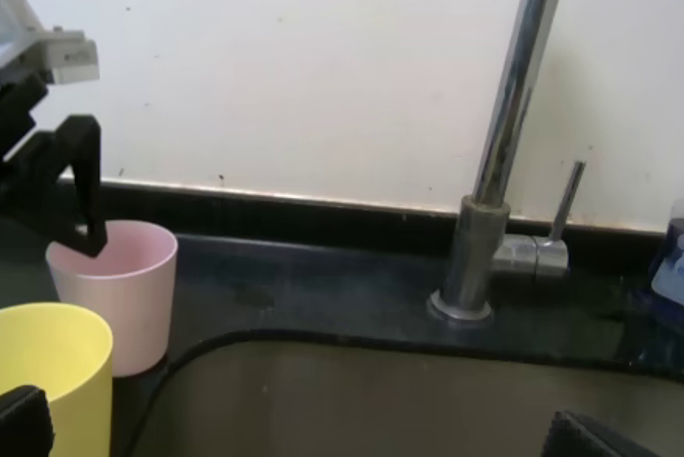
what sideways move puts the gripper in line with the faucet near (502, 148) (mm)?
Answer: 142 millimeters right
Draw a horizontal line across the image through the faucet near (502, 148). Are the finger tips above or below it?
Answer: below
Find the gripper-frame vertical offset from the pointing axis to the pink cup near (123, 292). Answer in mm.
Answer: 85 millimeters down
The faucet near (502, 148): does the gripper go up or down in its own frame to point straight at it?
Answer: down
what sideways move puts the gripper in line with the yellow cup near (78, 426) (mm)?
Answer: 96 millimeters left
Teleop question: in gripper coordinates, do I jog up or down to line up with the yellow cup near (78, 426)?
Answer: down
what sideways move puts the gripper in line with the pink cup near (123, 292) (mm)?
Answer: 103 millimeters left
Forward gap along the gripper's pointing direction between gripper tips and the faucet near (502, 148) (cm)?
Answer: approximately 28.9 centimeters
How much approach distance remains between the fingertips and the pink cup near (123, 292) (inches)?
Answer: approximately 6.8 inches
